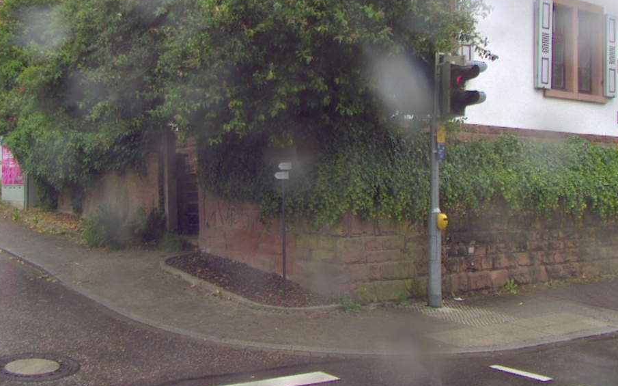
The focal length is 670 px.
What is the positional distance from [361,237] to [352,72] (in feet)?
6.52

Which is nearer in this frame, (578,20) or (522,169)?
(522,169)

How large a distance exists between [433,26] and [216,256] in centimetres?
433

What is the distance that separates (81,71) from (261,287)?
12.2 ft

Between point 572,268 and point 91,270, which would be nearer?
point 91,270

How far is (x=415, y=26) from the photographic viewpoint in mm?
7754

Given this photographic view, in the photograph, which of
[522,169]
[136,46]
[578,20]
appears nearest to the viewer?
[136,46]

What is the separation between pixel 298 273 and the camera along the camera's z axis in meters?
8.90

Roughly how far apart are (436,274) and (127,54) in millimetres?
4708

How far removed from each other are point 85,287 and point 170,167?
3.48 metres

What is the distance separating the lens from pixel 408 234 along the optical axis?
30.5 feet

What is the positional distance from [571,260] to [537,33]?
17.3 feet

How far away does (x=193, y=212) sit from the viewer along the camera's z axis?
39.8 ft

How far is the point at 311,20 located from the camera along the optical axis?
735 cm

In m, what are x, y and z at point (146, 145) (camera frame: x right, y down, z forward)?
(-2.86, -0.79, 11.59)

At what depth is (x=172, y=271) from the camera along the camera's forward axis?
30.2 feet

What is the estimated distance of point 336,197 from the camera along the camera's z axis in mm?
8331

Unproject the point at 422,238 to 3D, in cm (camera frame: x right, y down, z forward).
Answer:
(146, 57, 941)

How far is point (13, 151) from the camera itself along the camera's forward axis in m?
14.6

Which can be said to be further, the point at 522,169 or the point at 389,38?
the point at 522,169

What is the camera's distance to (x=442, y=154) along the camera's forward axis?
1009 cm

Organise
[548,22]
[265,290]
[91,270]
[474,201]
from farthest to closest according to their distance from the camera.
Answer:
[548,22] → [474,201] → [91,270] → [265,290]

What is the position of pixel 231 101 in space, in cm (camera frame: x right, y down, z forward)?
(-88, -99, 754)
